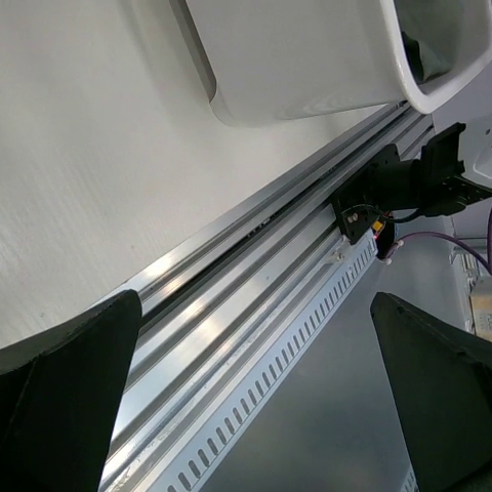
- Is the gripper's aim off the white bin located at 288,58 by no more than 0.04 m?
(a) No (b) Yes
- b
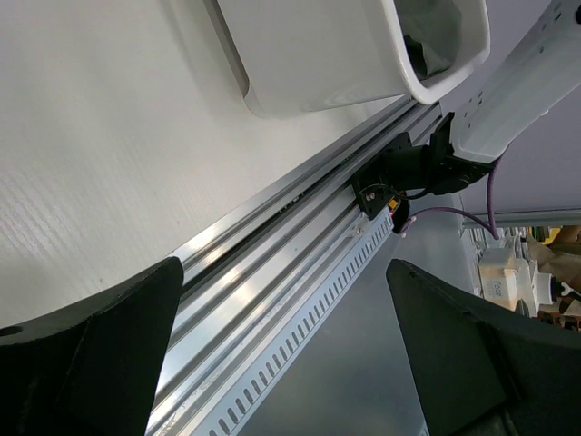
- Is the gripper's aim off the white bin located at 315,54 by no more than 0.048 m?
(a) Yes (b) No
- a
